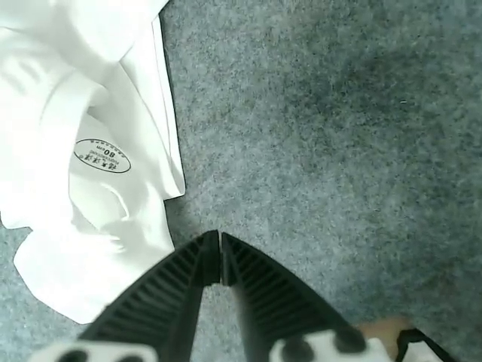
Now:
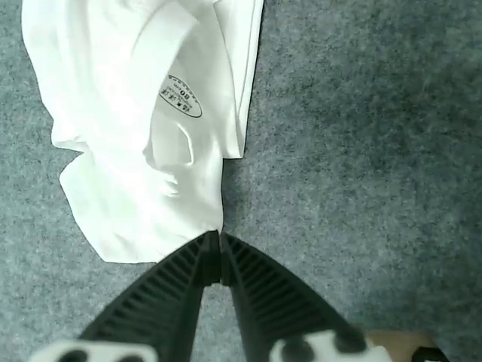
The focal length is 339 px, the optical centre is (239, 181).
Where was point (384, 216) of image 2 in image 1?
[329, 216]
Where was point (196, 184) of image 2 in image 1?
[142, 232]
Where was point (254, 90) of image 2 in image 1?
[179, 129]
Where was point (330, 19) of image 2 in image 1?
[229, 47]
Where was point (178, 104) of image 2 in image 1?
[103, 164]
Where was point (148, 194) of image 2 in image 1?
[94, 256]
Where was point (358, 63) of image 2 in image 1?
[266, 80]
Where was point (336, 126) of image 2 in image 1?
[262, 143]
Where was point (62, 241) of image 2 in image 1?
[45, 312]
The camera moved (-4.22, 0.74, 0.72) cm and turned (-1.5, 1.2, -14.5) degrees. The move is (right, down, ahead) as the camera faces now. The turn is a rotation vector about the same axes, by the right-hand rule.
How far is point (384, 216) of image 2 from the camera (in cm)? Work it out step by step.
Match in image 1: (329, 216)
Lens distortion: small
With the camera's turn undone = (329, 216) rotated by (1.5, -1.2, 14.5) degrees = (311, 227)
Parallax in x = 311 - 384 = -73 px
Pixels from centre = 311 - 239 = 72 px
Depth = (focal length * move right - pixels from centre * move ahead) / parallax = (339 * (-4.22) - 72 * 0.72) / (-73) = (-1430.58 - 51.84) / (-73) = -1482.42 / (-73) = 20.3 cm
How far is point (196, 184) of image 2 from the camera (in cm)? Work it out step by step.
Match in image 1: (142, 232)
Lens distortion: small
With the camera's turn undone = (142, 232) rotated by (1.5, -1.2, 14.5) degrees = (126, 196)
Parallax in x = 126 - 196 = -70 px
Pixels from centre = 126 - 239 = -113 px
Depth = (focal length * move right - pixels from centre * move ahead) / parallax = (339 * (-4.22) - (-113) * 0.72) / (-70) = (-1430.58 - (-81.36)) / (-70) = -1349.22 / (-70) = 19.3 cm
